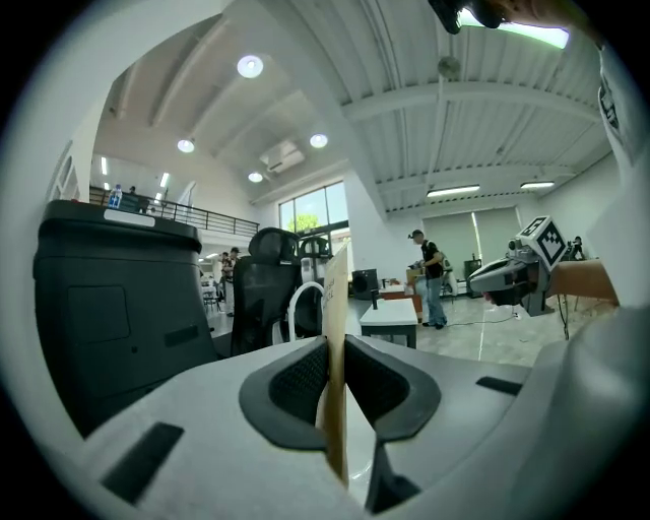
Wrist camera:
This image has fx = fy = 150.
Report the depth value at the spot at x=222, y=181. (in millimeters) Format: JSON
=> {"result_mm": 5157}
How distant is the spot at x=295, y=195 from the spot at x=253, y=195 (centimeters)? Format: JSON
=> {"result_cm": 216.8}
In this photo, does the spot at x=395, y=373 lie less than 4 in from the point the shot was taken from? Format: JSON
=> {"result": true}
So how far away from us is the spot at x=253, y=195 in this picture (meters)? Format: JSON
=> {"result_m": 6.399}
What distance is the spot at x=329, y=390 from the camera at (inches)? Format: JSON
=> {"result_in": 3.7}
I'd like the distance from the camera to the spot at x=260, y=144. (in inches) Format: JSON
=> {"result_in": 175.2}
